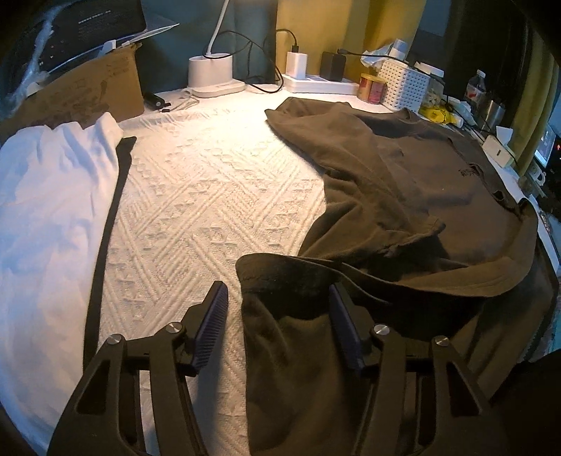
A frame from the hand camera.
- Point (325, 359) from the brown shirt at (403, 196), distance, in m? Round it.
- It comes to 0.16 m.
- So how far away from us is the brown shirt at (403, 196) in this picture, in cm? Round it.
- Maybe 18 cm.
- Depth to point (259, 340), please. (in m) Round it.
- Somewhere near 0.10 m.
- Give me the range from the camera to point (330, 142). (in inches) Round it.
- The camera is 8 in from point (330, 142).
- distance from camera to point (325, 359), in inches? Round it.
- 4 in from the camera.
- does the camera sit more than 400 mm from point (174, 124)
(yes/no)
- no
